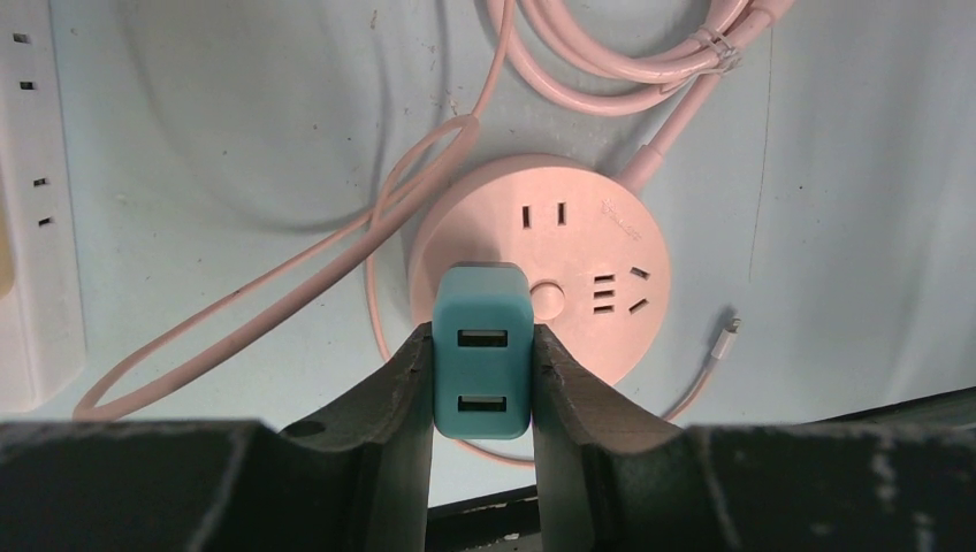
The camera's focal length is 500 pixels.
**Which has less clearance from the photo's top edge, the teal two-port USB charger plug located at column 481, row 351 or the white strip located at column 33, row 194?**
the white strip

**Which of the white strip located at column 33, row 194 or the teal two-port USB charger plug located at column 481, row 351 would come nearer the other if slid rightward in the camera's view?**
the white strip

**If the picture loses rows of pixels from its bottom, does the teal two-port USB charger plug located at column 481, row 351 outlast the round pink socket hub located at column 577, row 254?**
no

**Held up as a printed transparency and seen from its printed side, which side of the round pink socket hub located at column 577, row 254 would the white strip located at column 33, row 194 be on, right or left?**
left

